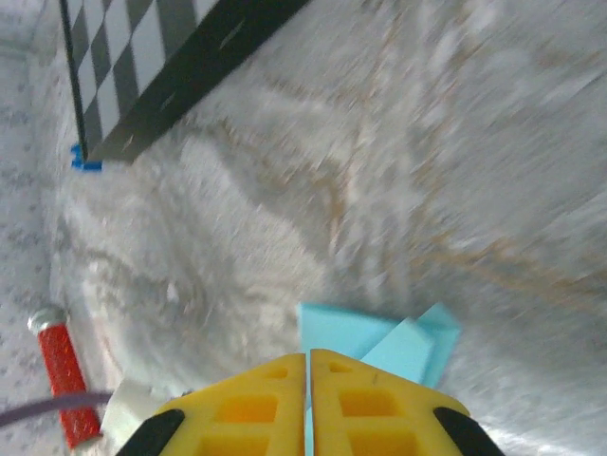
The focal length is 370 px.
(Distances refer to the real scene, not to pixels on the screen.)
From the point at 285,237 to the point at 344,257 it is 1.7 inches.
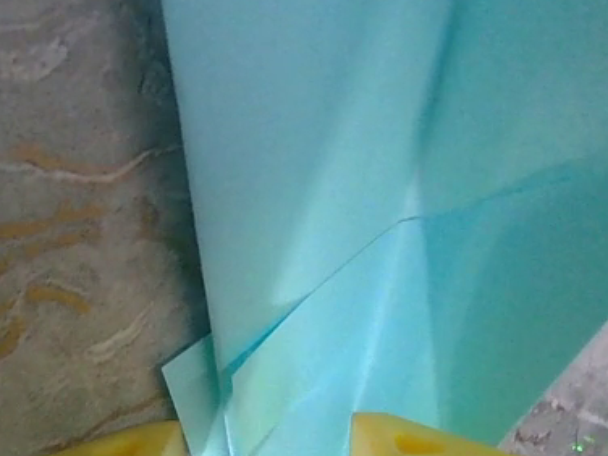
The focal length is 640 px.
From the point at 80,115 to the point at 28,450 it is 1.6 inches.
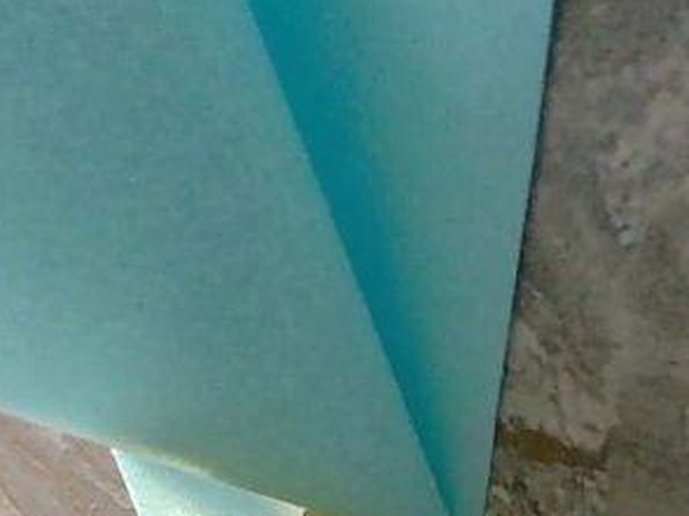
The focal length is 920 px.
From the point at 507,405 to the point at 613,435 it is 0.3 inches.
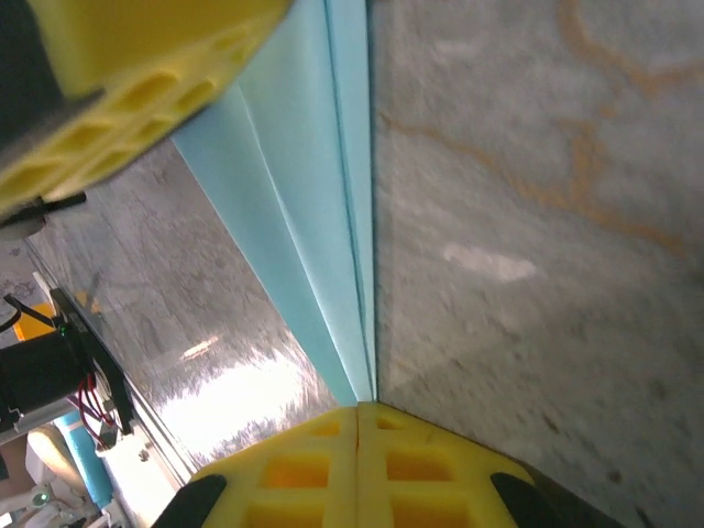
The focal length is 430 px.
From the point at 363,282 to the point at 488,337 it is 1.0 inches.
